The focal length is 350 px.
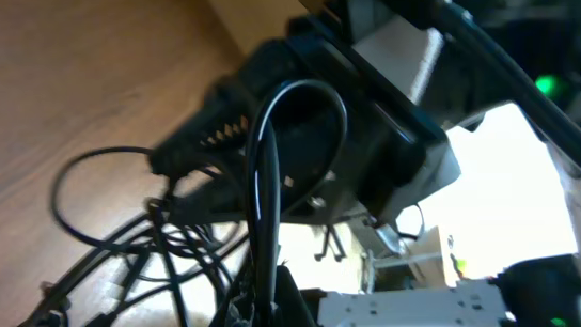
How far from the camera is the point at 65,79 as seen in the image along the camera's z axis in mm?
417

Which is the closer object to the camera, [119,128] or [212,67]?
[119,128]

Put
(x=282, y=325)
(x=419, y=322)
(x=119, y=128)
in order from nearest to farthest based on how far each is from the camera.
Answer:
(x=282, y=325), (x=419, y=322), (x=119, y=128)

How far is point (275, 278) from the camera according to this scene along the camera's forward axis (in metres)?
0.082

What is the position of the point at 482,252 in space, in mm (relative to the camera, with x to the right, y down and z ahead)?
(1619, 754, 3004)

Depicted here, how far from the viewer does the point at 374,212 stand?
161 mm

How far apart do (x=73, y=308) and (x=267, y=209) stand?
1.188ft

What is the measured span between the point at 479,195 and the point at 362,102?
10.523ft

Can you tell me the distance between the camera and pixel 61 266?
1.141 feet

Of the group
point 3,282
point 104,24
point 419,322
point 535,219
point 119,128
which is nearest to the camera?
point 3,282

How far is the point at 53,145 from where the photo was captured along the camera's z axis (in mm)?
379

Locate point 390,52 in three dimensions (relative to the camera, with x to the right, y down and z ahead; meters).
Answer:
(0.042, -0.047, 0.149)

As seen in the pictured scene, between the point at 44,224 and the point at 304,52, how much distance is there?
0.345 m

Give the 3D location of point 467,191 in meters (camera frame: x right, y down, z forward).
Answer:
(1.480, 0.237, 2.975)

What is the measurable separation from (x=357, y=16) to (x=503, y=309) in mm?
347

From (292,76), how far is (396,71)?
0.149 ft

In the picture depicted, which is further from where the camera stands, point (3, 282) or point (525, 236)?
point (525, 236)

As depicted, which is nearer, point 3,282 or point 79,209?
point 3,282

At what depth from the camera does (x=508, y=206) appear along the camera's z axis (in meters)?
2.876

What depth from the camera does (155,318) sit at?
1.384 ft

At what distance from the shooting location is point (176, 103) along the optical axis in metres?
0.579

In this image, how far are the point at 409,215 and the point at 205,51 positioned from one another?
2.516 meters

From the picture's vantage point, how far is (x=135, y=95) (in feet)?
1.656
